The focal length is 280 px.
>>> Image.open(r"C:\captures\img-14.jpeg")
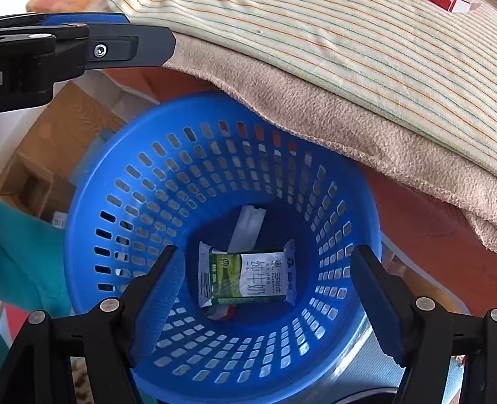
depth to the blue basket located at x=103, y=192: 24 centimeters.
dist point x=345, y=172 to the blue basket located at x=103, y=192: 21 centimeters.
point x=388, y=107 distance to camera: 13 centimeters.
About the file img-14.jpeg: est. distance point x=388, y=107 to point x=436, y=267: 20 centimeters.
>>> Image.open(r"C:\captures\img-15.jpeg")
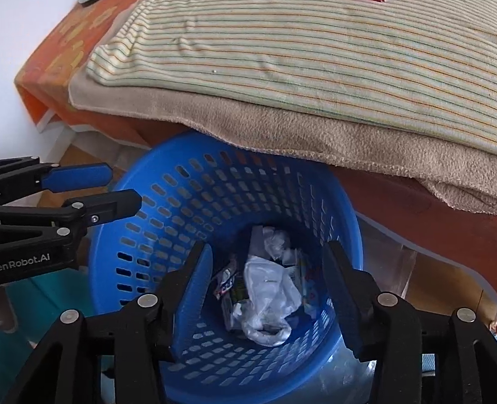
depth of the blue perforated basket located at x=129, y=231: 29 centimeters.
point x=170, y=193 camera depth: 31 centimeters.
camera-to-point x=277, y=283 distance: 36 centimeters.
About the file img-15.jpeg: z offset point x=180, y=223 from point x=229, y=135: 17 centimeters.
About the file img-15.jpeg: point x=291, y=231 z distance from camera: 42 centimeters.
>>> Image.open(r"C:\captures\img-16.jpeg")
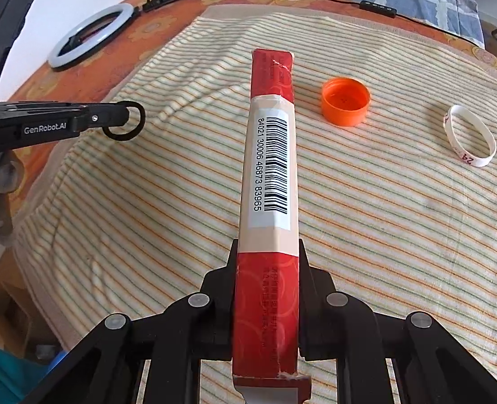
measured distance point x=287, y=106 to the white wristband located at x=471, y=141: 23 centimeters.
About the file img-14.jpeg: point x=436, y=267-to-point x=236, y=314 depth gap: 15 centimeters.
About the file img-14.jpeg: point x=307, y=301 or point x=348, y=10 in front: Point x=348, y=10.
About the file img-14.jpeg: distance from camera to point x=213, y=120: 24 centimeters.
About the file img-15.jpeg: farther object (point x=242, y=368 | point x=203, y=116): Point x=242, y=368.
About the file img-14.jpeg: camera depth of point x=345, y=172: 18 centimeters.
